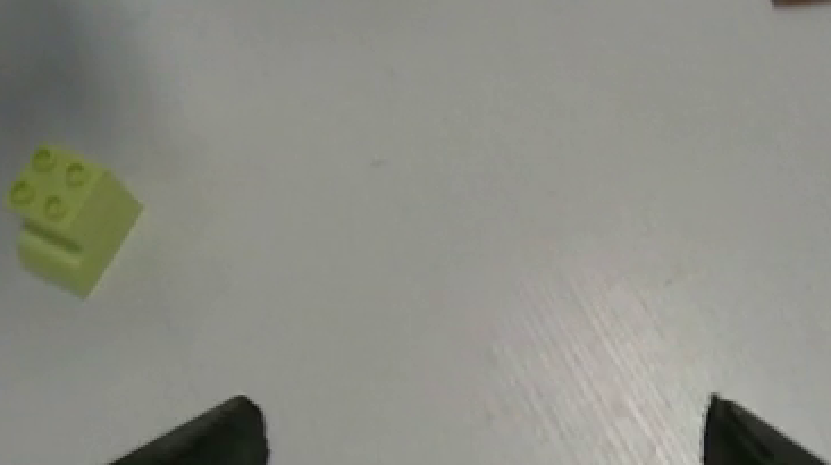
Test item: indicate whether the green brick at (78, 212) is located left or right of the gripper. Left
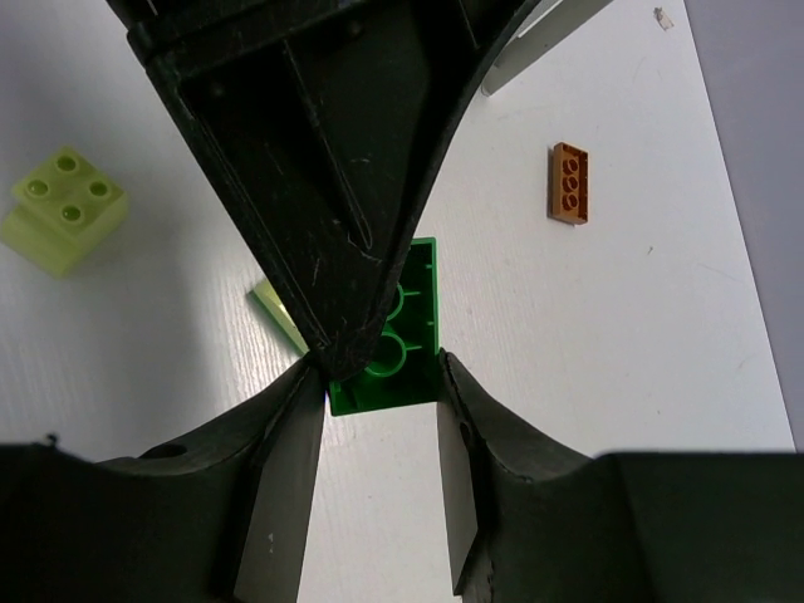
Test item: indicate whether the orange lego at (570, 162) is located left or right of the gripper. Right
